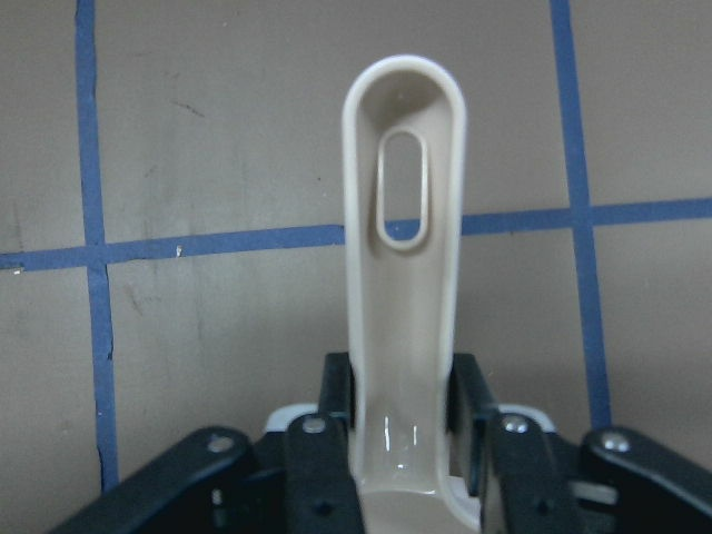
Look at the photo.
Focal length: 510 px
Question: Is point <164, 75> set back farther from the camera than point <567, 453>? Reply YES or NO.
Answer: YES

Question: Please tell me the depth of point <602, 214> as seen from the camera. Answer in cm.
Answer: 24.5 centimeters, roughly.

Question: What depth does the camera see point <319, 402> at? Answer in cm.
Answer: Roughly 12.2 centimeters from the viewpoint.

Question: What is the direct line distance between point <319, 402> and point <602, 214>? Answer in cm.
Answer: Just about 18.4 centimeters.

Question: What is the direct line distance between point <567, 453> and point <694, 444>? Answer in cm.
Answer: About 17.2 centimeters apart.

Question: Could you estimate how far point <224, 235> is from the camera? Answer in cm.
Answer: Maybe 25.0 centimeters.

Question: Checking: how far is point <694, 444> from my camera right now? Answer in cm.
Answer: 23.3 centimeters or so.

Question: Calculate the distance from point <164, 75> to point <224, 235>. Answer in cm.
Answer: About 8.8 centimeters, straight-line.

